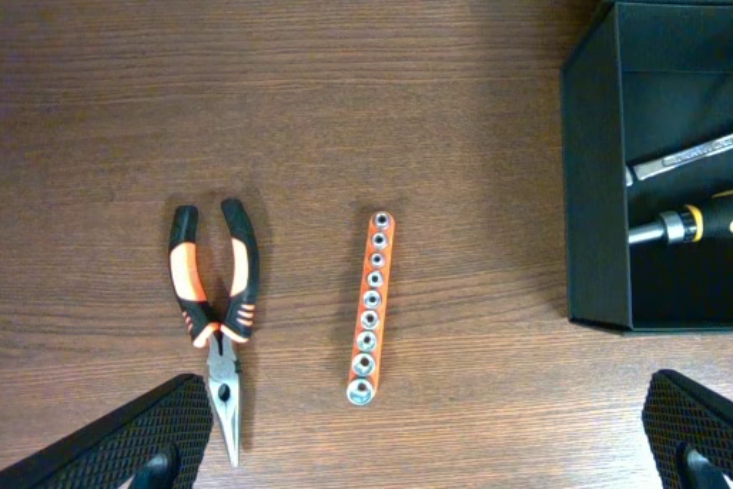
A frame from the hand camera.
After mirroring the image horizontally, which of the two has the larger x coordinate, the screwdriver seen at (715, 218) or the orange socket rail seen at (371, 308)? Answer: The orange socket rail.
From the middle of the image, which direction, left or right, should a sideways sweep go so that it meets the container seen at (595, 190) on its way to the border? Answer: Right.
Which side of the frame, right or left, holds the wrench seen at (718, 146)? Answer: Right.
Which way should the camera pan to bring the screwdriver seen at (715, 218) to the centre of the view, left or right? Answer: Right.
